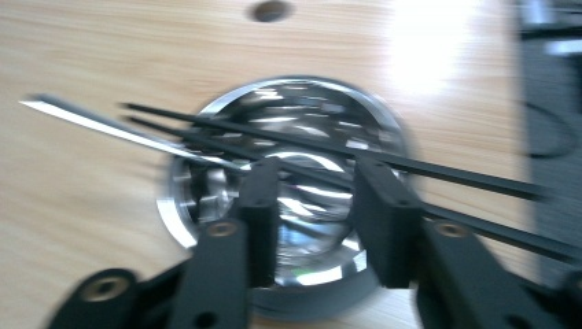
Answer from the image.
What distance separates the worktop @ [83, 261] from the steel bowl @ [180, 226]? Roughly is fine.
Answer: approximately 0.11 m
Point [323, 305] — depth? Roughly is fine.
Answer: approximately 0.16 m
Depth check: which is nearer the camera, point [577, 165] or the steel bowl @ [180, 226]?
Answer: the steel bowl @ [180, 226]
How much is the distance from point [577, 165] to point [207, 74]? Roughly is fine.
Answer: approximately 1.12 m
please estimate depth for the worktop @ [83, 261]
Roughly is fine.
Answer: approximately 0.19 m
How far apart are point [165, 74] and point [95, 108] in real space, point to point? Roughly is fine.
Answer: approximately 0.07 m
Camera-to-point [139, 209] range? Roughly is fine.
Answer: approximately 0.21 m
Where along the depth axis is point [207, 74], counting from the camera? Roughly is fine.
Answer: approximately 0.29 m
